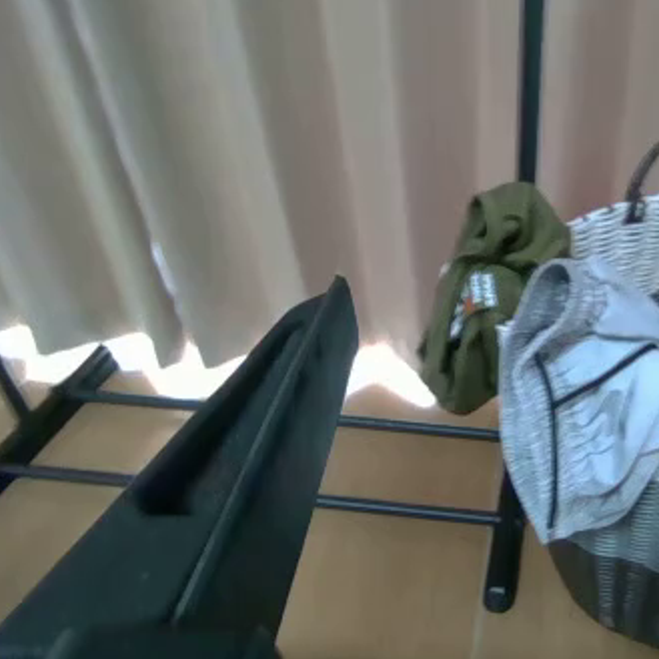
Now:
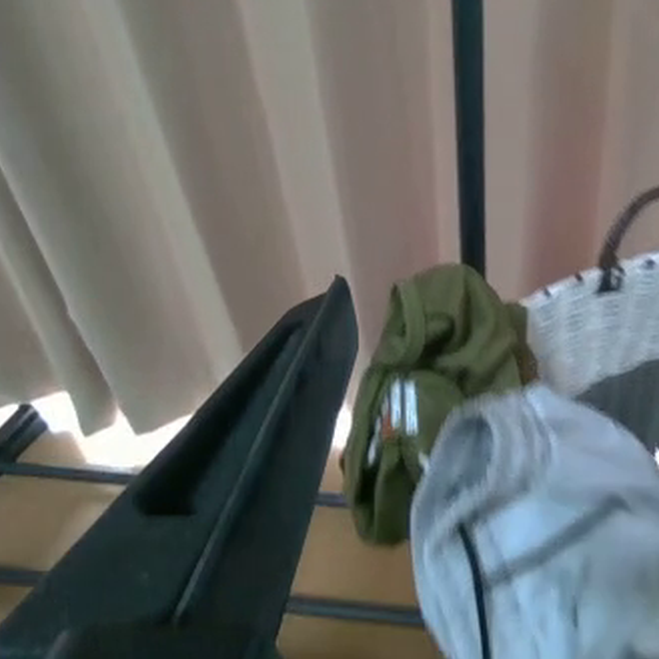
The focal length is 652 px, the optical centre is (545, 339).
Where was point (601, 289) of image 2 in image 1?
[627, 219]
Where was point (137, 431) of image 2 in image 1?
[206, 364]
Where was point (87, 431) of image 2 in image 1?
[162, 364]
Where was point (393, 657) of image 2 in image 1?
[443, 544]
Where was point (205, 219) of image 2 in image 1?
[278, 170]
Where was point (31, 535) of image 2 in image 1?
[116, 448]
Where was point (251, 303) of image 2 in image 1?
[314, 241]
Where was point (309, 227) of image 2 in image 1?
[368, 178]
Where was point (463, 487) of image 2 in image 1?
[541, 329]
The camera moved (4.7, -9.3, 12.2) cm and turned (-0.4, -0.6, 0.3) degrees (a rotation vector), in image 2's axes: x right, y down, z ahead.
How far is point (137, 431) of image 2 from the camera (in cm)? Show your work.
In image 1: (206, 364)
Lens distortion: small
With the camera's turn undone = (206, 364) rotated by (0.4, 0.6, -0.3) degrees = (215, 361)
Disparity in x = 215 - 137 = 78 px
Pixels from centre = 215 - 545 = -330 px
Depth = (focal length × move right - pixels from centre × move ahead) / disparity = (652 × 4.7 - (-330) × 12.2) / 78 = (3064.4 - (-4026)) / 78 = 7090.4 / 78 = 90.9 cm
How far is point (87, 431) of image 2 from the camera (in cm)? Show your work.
In image 1: (162, 364)
Lens distortion: small
With the camera's turn undone = (162, 364) rotated by (0.4, 0.6, -0.3) degrees = (171, 361)
Disparity in x = 171 - 87 = 84 px
Pixels from centre = 171 - 545 = -374 px
Depth = (focal length × move right - pixels from centre × move ahead) / disparity = (652 × 4.7 - (-374) × 12.2) / 84 = (3064.4 - (-4562.8)) / 84 = 7627.2 / 84 = 90.8 cm
